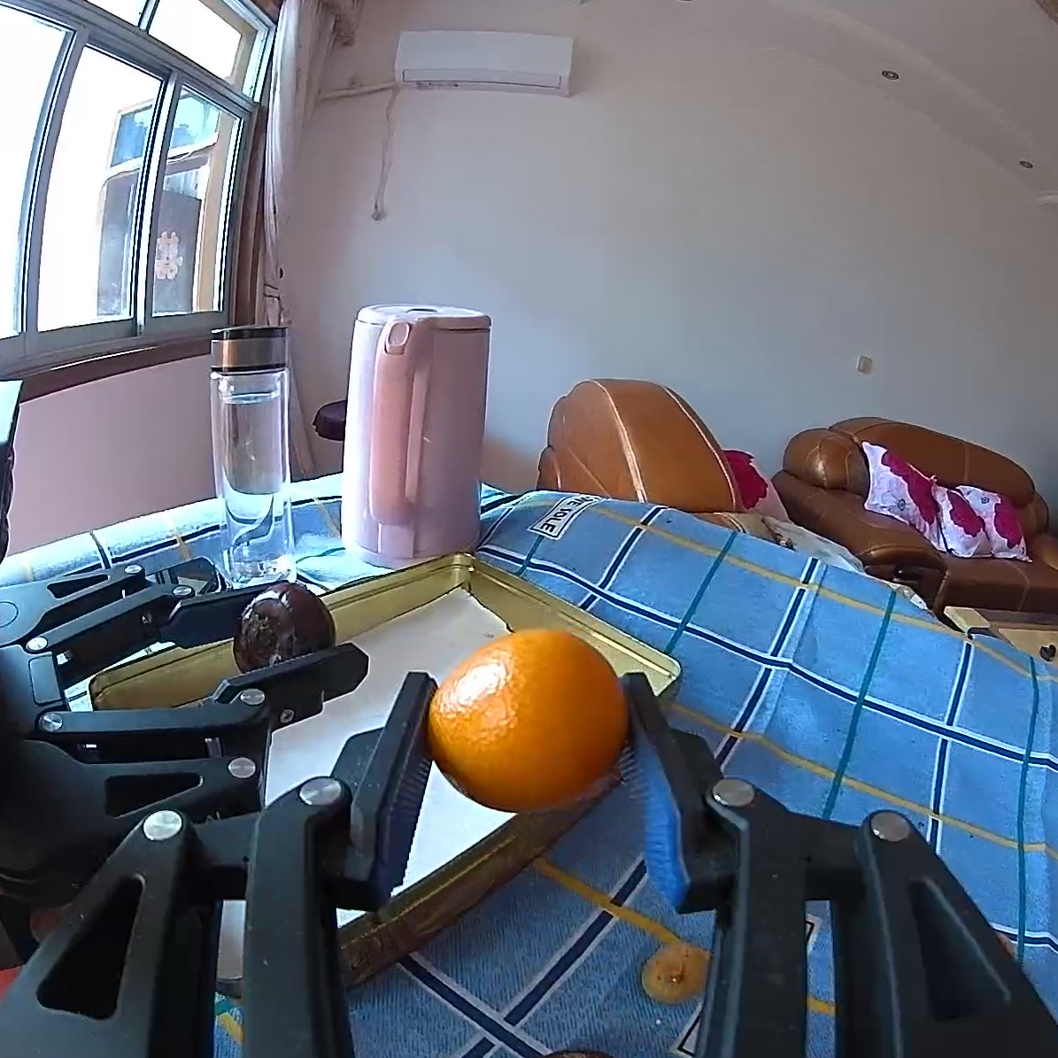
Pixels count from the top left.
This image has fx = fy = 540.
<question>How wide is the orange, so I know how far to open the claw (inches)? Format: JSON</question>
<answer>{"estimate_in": 1.5}</answer>
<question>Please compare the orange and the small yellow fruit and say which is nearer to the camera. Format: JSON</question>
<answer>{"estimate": "orange"}</answer>
